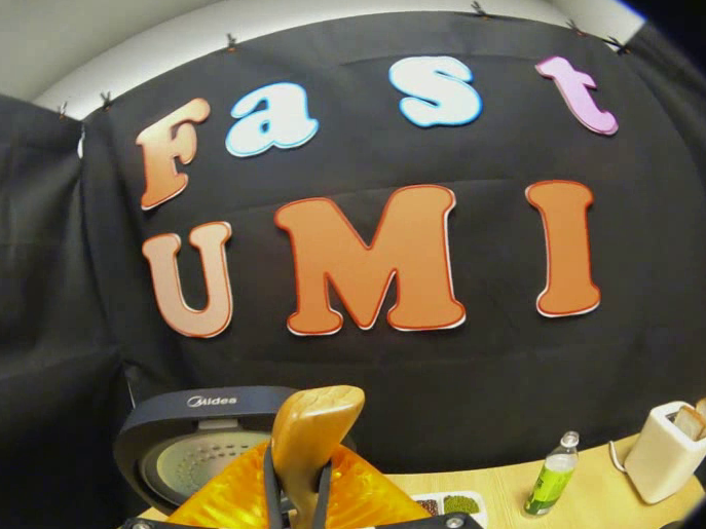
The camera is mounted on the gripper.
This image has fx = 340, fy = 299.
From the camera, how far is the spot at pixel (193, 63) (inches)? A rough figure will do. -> approximately 30 in
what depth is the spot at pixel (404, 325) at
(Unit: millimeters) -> approximately 635 mm
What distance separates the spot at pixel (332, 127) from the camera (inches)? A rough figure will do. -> approximately 27 in
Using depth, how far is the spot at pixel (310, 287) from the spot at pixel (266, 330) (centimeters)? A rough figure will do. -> approximately 16 cm
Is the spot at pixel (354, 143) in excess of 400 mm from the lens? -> yes
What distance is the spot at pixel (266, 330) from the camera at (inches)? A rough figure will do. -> approximately 27 in
